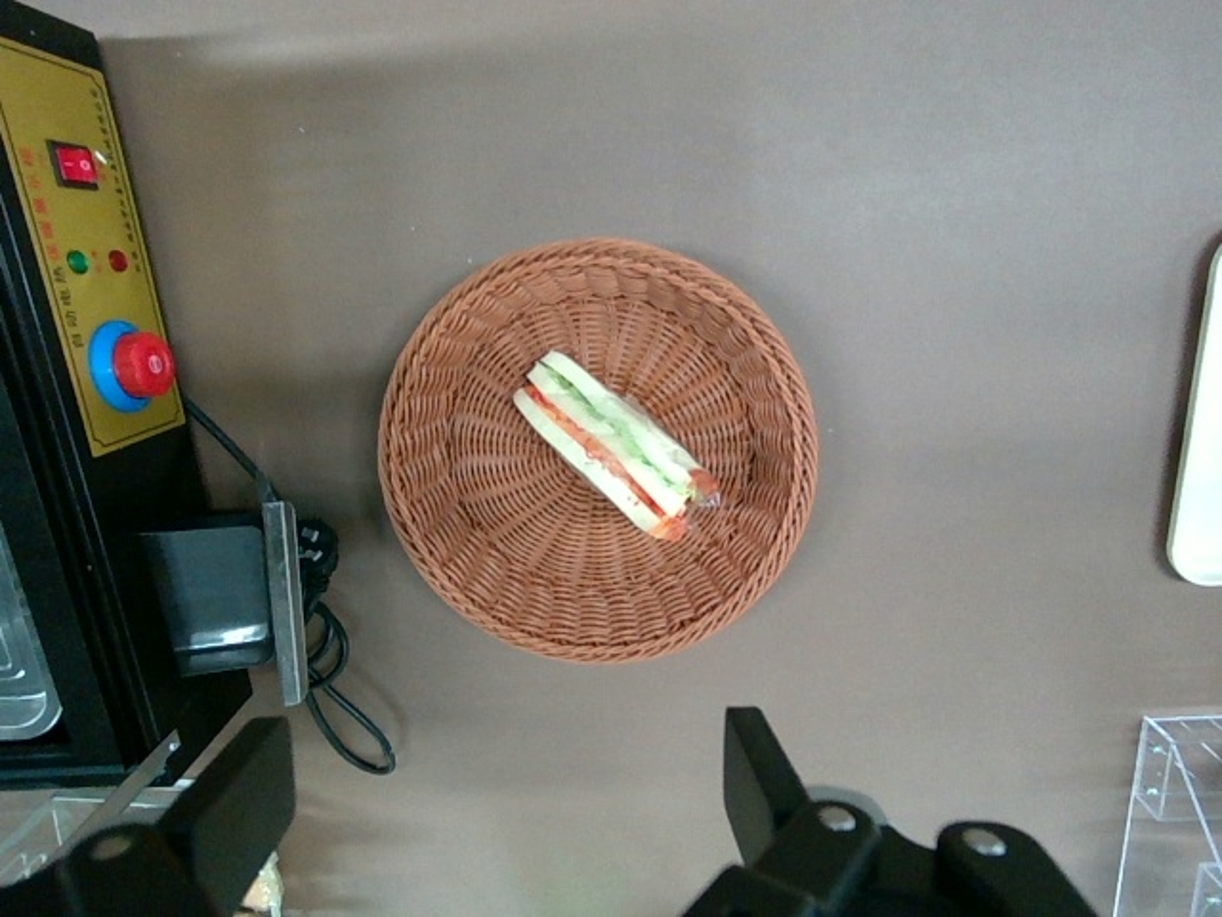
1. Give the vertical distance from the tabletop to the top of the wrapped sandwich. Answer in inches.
around 5.0 inches
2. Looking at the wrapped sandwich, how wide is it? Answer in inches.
around 2.1 inches
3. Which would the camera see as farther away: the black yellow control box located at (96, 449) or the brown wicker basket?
the brown wicker basket
